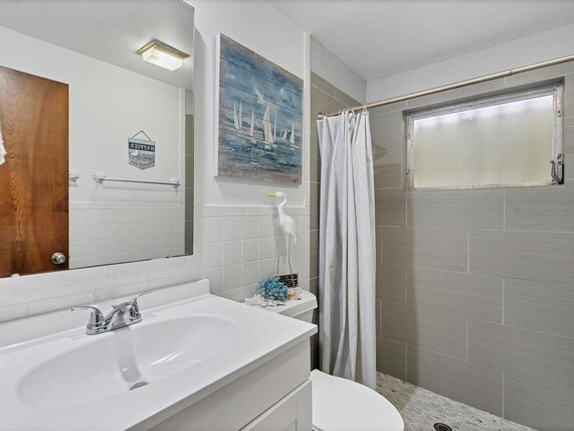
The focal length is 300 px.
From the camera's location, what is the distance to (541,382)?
1.69 meters

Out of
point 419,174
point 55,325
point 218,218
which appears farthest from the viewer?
point 419,174

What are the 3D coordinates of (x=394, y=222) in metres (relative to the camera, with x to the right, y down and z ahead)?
(0.79, 0.05, 2.20)

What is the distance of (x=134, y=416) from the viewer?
0.53 meters

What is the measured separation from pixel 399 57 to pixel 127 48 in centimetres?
181

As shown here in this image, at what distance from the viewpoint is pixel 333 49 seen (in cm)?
206

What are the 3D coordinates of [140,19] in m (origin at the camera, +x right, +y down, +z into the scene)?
(-0.53, -0.71, 1.10)

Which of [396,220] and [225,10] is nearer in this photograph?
[225,10]

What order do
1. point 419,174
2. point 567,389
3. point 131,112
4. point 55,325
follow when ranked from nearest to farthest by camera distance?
point 55,325 < point 131,112 < point 567,389 < point 419,174

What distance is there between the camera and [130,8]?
1.07 m

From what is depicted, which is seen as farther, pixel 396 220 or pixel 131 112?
pixel 396 220

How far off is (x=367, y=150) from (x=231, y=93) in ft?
2.73

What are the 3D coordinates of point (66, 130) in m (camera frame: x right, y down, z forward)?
(-0.68, -0.26, 0.93)

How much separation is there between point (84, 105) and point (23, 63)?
0.17 metres

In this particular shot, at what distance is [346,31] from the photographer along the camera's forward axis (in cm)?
185

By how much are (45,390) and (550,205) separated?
2.30 metres

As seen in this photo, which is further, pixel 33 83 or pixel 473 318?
pixel 473 318

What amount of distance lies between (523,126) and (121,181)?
7.33ft

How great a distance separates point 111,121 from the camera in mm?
1025

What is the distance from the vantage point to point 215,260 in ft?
4.38

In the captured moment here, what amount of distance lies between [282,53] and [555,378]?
2355 millimetres

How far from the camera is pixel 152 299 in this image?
1.09m

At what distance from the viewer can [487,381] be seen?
1.85 meters
